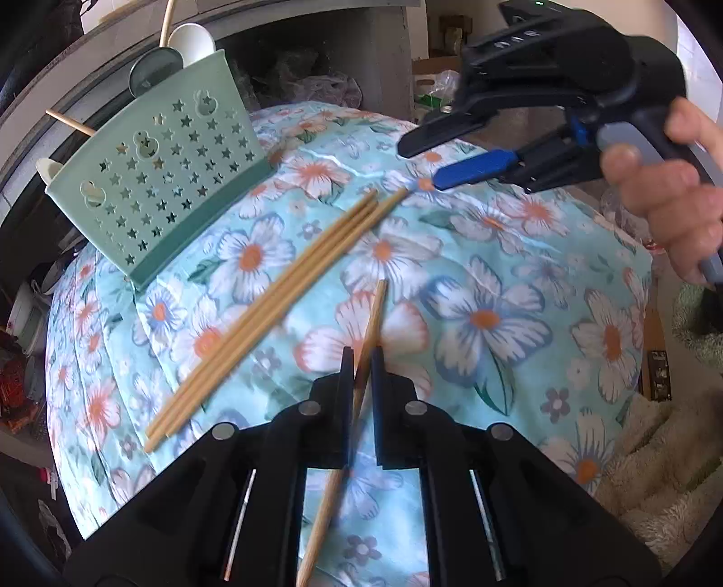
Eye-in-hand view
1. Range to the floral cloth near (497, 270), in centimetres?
Its depth is about 15.8 centimetres.
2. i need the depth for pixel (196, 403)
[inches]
Somewhere near 5.0 inches.
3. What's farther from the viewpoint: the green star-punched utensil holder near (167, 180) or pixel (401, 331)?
The green star-punched utensil holder near (167, 180), I'd say.
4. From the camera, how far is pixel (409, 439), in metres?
I'd say 0.069 metres.
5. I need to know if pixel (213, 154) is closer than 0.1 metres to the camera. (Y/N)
N
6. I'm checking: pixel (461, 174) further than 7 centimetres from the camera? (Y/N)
Y
